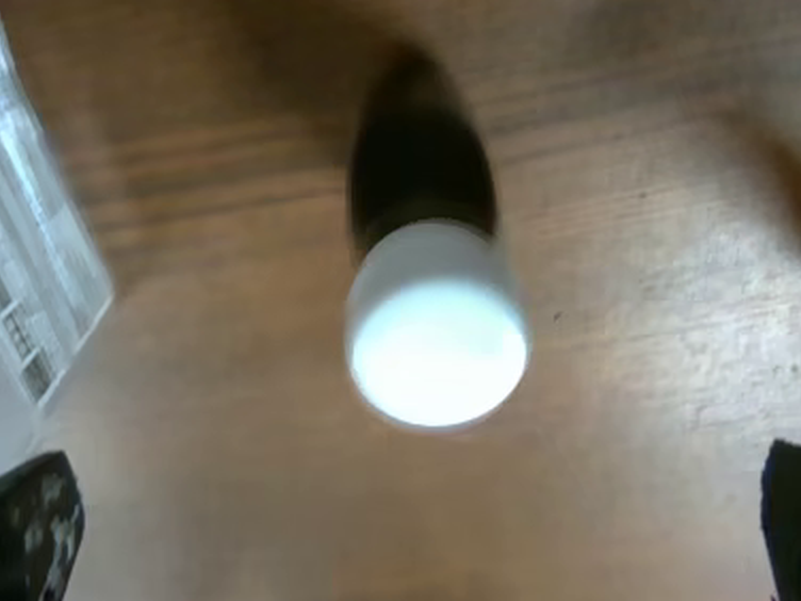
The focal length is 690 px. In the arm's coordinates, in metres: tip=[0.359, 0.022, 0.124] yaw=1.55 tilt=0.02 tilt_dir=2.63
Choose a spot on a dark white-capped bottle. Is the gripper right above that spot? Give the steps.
Dark white-capped bottle: at (435, 339)
Going straight down, the gripper lands at: (392, 398)
Gap right in the image ≈ 0.007 m
Gap up in the image ≈ 0.011 m
Image right, in the arm's axes = (cos(yaw), sin(yaw)) = (cos(1.55), sin(1.55)) = (0.021, 1.000)
Image up, in the arm's axes = (-sin(yaw), cos(yaw)) = (-1.000, 0.021)
Move = gap right × image right + gap up × image up = 0.007 × (0.021, 1.000) + 0.011 × (-1.000, 0.021) = (-0.011, 0.007) m
New position = tip + move = (0.359, 0.022) + (-0.011, 0.007) = (0.348, 0.029) m
Length of the move = √((-0.011)² + 0.007²) = 0.013 m
Lined up (within 0.02 m)? 0.013 < 0.02, so yes
